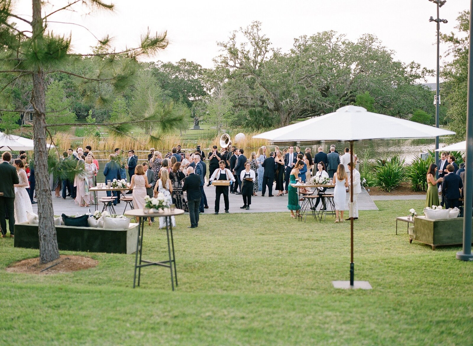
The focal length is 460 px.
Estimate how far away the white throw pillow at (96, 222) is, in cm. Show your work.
Endpoints: (87, 222), (103, 222)
Actual size ≈ 33.8 cm
Apparent size = 103 − 87 = 16 px
Distance = focal length × actual size ÷ apparent size = 460 × 33.8 ÷ 16 = 971.7 cm
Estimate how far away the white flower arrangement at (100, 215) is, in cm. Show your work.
Endpoints: (92, 216), (107, 211)
Actual size ≈ 35.2 cm
Apparent size = √((107 − 92)² + (216 − 211)²) = 16 px
Distance = focal length × actual size ÷ apparent size = 460 × 35.2 ÷ 16 = 1012.0 cm
